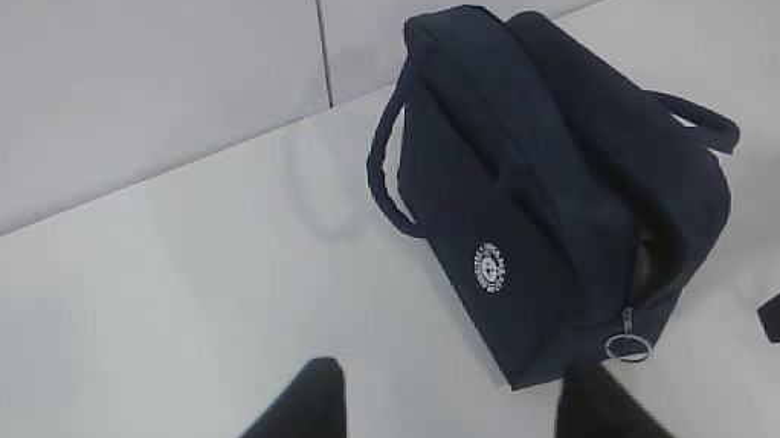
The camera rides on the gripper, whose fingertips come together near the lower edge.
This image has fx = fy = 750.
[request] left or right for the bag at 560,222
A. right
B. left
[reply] A.
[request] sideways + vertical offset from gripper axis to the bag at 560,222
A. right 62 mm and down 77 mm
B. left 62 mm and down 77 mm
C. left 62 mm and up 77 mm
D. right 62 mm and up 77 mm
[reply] A.
